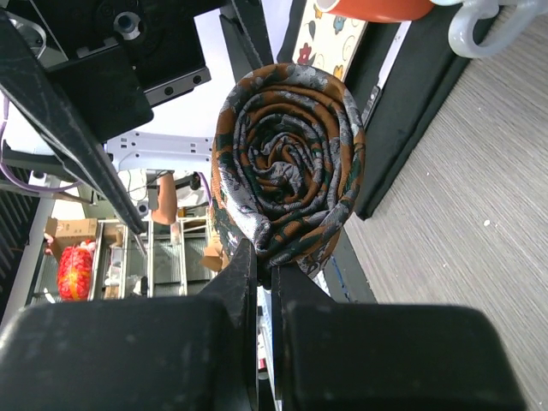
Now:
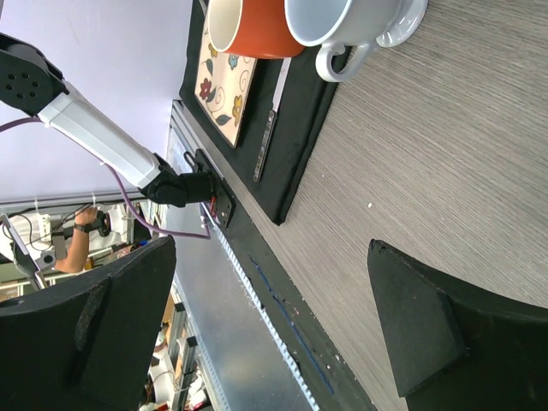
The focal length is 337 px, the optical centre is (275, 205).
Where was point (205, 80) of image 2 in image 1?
[306, 44]
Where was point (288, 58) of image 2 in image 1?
[408, 22]
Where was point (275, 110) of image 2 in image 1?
[380, 87]
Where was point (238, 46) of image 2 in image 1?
[346, 5]
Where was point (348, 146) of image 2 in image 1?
[470, 143]
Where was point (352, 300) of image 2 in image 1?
hidden
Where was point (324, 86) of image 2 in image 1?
[450, 60]
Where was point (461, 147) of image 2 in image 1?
out of view
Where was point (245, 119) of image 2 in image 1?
hidden
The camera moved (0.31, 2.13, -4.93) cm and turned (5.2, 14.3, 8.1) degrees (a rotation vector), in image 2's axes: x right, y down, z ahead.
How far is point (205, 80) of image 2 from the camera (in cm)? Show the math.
In image 1: (306, 44)
Lens distortion: small
Corrected for the turn = (306, 44) rotated by (-5.2, -14.3, -8.1) degrees = (201, 81)
Parallax in x = 201 - 205 = -4 px, too small to triangulate
Depth ~ 64.2 cm
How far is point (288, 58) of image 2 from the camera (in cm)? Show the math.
In image 1: (408, 22)
Lens distortion: small
Corrected for the turn = (408, 22) rotated by (-5.2, -14.3, -8.1) degrees = (293, 59)
Parallax in x = 293 - 288 = 5 px, too small to triangulate
Depth ~ 43.8 cm
